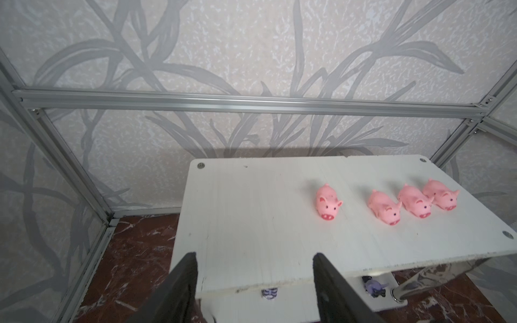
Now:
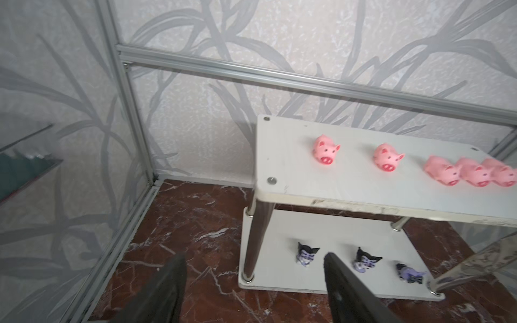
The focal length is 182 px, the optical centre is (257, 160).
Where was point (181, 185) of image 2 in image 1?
[140, 221]
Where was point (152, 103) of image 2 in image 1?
[84, 143]
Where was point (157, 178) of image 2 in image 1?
[112, 216]
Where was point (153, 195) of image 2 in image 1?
[108, 238]
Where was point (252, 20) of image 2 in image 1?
[178, 44]
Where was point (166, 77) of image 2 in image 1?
[92, 115]
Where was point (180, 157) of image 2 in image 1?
[133, 192]
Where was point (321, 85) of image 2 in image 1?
[269, 105]
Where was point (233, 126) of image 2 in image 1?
[185, 154]
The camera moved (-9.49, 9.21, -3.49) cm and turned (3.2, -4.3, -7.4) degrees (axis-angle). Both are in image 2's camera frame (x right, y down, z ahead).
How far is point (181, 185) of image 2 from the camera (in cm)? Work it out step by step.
Same point in image 1: (140, 221)
Lens distortion: small
Without the rotation = (140, 221) rotated by (-3.2, 4.3, 7.4) degrees = (149, 215)
Shift in x = 149 - 181 = -32 px
Pixels from centre = 149 - 257 = -108 px
Depth = (focal length · move right - pixels from centre · move ahead) / shift = (182 · (-9.49) - (-108) · (-3.49)) / (-32) = (-1727.18 - 376.92) / (-32) = -2104.1 / (-32) = 65.8 cm
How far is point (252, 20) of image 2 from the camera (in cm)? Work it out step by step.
Same point in image 1: (178, 44)
Lens distortion: small, but non-square pixels can throw off triangulation
Depth by eye ≈ 43.0 cm
